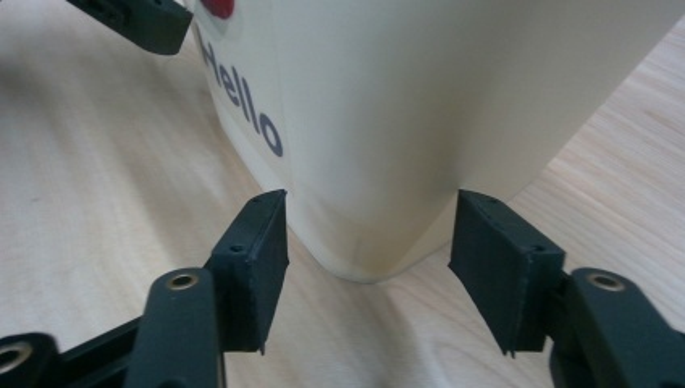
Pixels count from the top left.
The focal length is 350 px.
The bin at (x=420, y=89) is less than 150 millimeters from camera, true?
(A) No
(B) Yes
(B) Yes
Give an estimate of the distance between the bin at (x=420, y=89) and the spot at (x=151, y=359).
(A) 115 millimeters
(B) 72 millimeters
(B) 72 millimeters
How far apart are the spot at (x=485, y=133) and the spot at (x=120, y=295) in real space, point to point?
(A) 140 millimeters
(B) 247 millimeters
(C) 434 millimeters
(A) 140 millimeters
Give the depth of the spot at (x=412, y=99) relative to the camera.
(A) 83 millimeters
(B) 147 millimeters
(A) 83 millimeters
